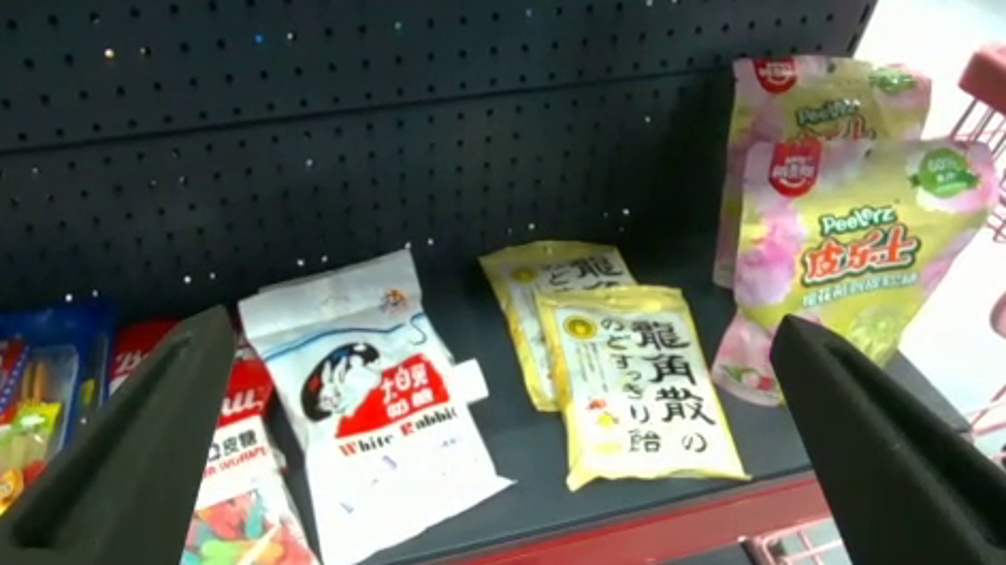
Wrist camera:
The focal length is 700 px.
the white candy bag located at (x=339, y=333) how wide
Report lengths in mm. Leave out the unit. 121
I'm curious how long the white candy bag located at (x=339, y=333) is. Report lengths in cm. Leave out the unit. 20.7
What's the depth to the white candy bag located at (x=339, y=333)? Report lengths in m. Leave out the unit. 0.523
